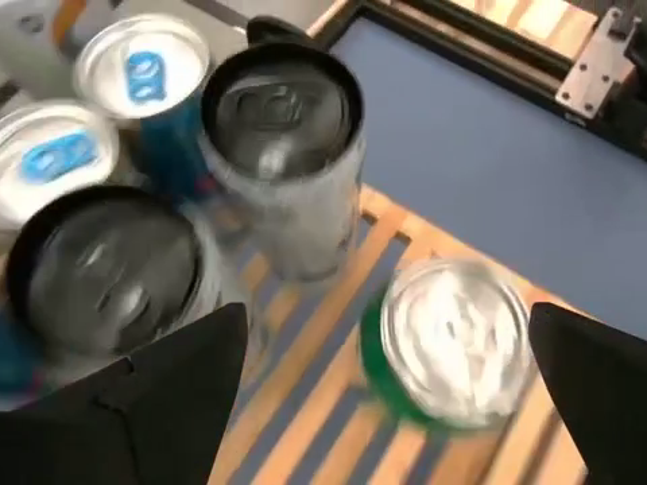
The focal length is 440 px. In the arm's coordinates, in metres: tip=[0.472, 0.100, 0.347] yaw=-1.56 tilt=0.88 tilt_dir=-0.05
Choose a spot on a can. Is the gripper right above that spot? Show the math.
Can: pixel (43, 154)
Spot straight below the gripper: (347, 429)
Error right in the image ≈ -0.115 m
Error up in the image ≈ 0.065 m
Image right, in the arm's axes = (cos(yaw), sin(yaw)) = (cos(-1.56), sin(-1.56)) = (0.011, -1.000)
Image up, in the arm's axes = (-sin(yaw), cos(yaw)) = (1.000, 0.011)
Move = error right · image right + error up · image up = -0.115 · (0.011, -1.000) + 0.065 · (1.000, 0.011) = (0.064, 0.116) m
Goal = tip + move = (0.472, 0.100) + (0.064, 0.116) = (0.536, 0.216) m
Length of the move = √(0.064² + 0.116²) = 0.132 m
Lined up (within 0.02 m)? 0.132 ≥ 0.02, so no
